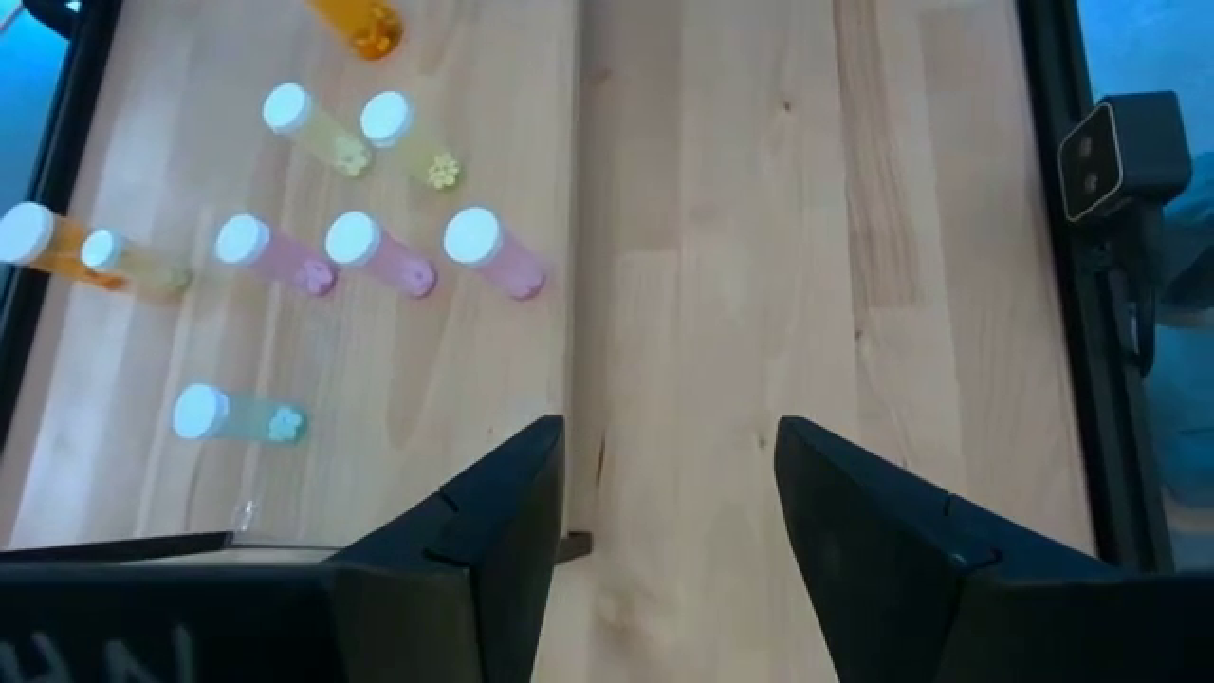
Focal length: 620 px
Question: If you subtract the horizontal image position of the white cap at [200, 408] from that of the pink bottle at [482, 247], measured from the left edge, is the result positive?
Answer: yes

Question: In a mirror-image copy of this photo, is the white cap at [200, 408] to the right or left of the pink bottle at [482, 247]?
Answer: right

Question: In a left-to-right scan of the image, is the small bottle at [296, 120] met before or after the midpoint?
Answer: before

